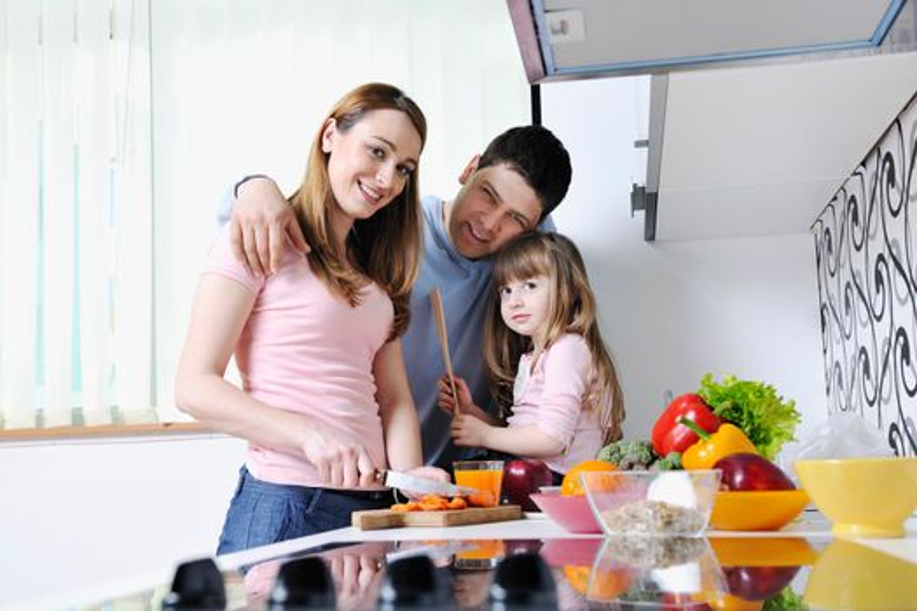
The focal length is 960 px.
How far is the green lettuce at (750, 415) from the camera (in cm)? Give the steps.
Opposite edges: (707, 373), (787, 443)
Actual span ≈ 15.8 cm
Apparent span = sqrt((787 - 707)^2 + (443 - 373)^2) = 106 px
Depth = focal length * actual span / apparent span = 960 * 15.8 / 106 = 143.1 cm
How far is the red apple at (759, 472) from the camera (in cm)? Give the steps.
Opposite edges: (720, 483), (794, 483)
Actual span ≈ 7.6 cm
Apparent span = 794 - 720 = 74 px
Depth = focal length * actual span / apparent span = 960 * 7.6 / 74 = 98.6 cm
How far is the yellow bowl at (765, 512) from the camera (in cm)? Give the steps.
Opposite edges: (711, 511), (806, 509)
Actual span ≈ 9.4 cm
Apparent span = sqrt((806 - 711)^2 + (511 - 509)^2) = 95 px
Depth = focal length * actual span / apparent span = 960 * 9.4 / 95 = 95.0 cm
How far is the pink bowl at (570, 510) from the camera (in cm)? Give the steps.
Opposite edges: (531, 495), (601, 533)
Actual span ≈ 8.0 cm
Apparent span = sqrt((601 - 531)^2 + (533 - 495)^2) = 80 px
Depth = focal length * actual span / apparent span = 960 * 8.0 / 80 = 96.0 cm
